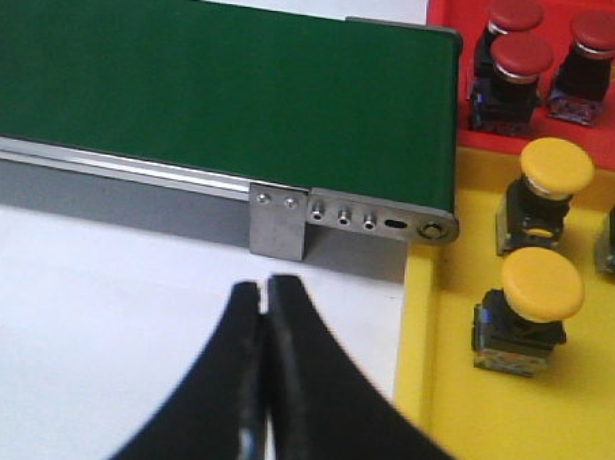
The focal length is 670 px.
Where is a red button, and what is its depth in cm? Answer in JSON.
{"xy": [513, 11], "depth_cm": 44.9}
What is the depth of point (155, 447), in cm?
6.7
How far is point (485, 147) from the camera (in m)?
0.43
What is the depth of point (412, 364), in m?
0.34
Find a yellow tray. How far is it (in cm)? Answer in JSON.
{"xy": [607, 418], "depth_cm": 34.7}
